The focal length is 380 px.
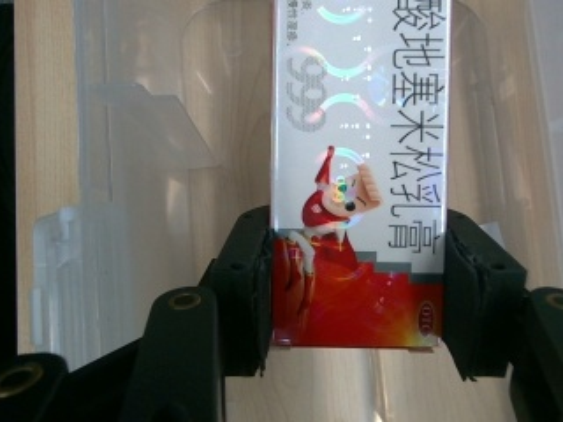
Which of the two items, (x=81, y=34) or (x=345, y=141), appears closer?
(x=345, y=141)

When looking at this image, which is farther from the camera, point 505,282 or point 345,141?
point 345,141

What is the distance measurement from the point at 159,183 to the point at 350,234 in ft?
0.473

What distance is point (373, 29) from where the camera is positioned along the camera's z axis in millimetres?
81

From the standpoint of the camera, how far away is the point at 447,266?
0.079m

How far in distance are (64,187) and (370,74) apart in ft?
0.579

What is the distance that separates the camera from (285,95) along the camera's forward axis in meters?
0.084

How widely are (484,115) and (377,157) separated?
16.4cm

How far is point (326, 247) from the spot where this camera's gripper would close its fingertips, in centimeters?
2.8

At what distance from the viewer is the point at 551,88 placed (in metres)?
0.213

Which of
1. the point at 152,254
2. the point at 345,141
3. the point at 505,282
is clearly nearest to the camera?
the point at 505,282

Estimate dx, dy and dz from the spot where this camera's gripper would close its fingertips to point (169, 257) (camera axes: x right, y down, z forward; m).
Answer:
(-0.075, 0.017, 0.090)

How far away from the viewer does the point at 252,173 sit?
0.206 meters

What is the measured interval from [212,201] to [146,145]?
44 millimetres

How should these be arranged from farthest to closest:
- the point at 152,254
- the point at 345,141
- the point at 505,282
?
the point at 152,254
the point at 345,141
the point at 505,282

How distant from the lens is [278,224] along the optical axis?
87 millimetres

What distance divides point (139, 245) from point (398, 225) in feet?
0.503

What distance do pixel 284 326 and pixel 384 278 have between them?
2.5 centimetres

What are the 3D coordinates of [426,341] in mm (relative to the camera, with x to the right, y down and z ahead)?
(32, 29, 81)

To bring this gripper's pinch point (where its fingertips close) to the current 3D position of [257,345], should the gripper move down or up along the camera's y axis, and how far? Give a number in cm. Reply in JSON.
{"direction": "down", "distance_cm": 1.9}

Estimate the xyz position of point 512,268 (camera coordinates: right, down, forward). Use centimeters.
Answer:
(4.1, 1.0, 6.4)

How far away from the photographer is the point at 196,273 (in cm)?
20.1

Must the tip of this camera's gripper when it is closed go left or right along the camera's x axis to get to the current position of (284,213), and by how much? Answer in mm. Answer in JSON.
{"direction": "left", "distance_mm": 18}

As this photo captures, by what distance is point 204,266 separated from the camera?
0.201m

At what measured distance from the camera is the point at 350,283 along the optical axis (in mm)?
83

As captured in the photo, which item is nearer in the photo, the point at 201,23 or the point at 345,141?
the point at 345,141

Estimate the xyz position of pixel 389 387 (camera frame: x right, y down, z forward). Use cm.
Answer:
(5.7, 9.3, 19.6)
